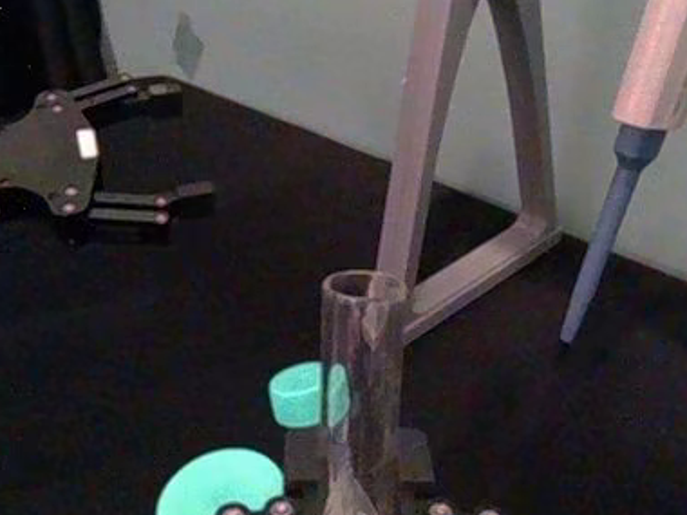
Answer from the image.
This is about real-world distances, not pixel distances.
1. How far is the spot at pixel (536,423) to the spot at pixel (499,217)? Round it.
20 cm
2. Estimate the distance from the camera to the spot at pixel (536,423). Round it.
36 cm
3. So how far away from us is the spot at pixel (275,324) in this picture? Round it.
44 cm
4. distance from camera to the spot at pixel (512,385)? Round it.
38 cm
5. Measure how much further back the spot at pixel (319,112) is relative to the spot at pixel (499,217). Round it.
14 cm
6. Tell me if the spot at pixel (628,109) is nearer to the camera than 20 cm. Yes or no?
No
